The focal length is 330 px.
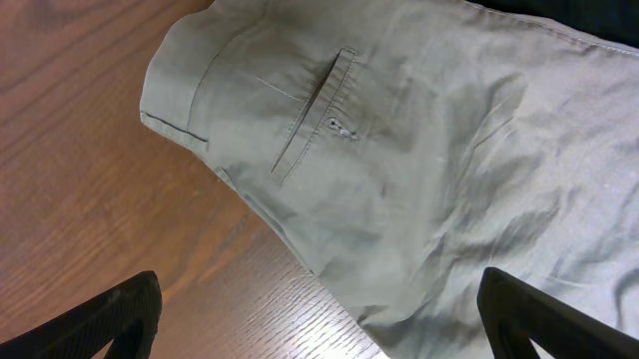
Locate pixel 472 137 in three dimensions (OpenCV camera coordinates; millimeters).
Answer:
(111, -29, 230)

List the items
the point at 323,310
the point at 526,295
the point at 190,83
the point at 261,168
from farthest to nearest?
the point at 323,310
the point at 261,168
the point at 190,83
the point at 526,295

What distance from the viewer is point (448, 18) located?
0.216 m

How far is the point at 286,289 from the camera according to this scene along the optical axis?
0.287 m

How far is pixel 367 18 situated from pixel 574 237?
215 millimetres

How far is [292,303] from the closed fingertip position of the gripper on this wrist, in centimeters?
20.9

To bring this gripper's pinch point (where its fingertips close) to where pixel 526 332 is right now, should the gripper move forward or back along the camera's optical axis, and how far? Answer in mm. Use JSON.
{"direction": "back", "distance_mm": 22}

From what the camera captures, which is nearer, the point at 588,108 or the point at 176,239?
the point at 588,108

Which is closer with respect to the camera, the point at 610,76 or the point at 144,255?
the point at 610,76

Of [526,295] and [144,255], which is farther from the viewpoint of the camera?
[144,255]

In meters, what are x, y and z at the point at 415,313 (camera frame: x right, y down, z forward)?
(0.078, 0.107, 0.253)

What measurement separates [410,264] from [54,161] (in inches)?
12.68

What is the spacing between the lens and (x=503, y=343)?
0.270ft

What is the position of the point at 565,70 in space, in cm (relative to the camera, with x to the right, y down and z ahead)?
(16.8, -7.3, 21.6)

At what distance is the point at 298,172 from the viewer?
225mm

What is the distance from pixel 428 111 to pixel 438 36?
0.050 metres

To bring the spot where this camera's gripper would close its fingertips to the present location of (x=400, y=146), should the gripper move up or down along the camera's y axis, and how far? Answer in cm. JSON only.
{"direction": "up", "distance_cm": 5.7}

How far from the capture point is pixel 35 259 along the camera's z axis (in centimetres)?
29.8

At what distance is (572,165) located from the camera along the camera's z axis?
0.730 feet

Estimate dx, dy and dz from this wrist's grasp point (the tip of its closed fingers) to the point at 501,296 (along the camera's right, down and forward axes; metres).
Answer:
(0.048, -0.004, -0.012)

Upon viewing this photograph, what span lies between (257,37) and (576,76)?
0.717 ft

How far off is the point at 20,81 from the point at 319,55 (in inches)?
10.65

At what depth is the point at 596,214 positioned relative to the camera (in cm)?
22.7

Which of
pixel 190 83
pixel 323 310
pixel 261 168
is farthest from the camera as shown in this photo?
pixel 323 310

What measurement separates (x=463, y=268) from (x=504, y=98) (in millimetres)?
128

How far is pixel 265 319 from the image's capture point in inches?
11.42

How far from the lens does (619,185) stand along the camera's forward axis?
0.222m
